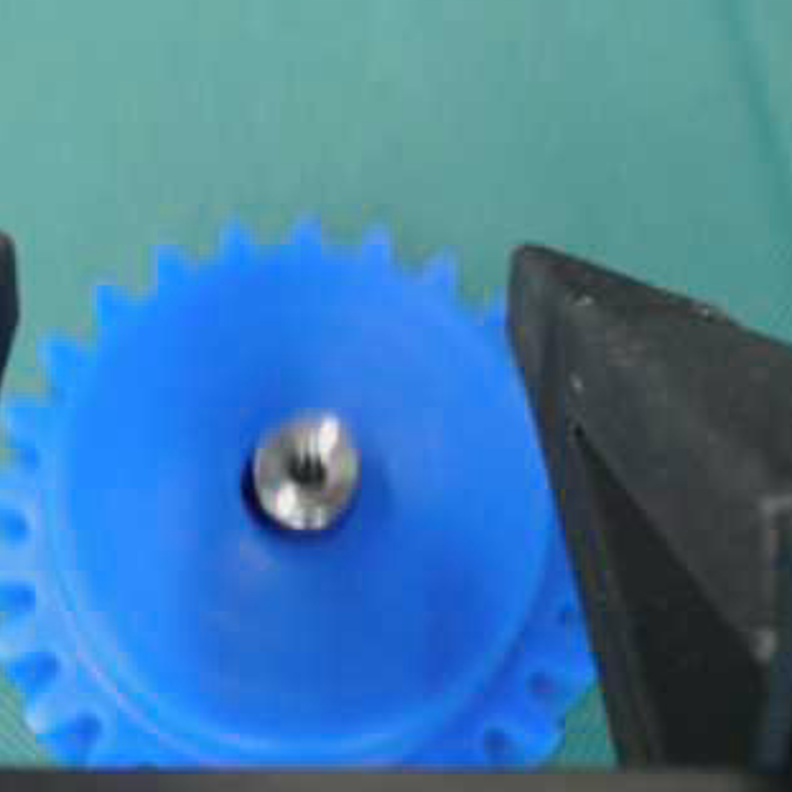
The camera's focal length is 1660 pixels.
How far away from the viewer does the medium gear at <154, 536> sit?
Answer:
0.186 m.
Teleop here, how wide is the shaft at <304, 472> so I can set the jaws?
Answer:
0.012 m.
